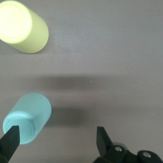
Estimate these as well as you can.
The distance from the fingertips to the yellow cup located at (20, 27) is 5.7 inches.
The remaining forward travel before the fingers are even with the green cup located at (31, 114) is 1.6 inches.
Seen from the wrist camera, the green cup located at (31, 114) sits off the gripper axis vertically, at 0.2 inches up.
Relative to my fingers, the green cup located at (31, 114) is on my left.
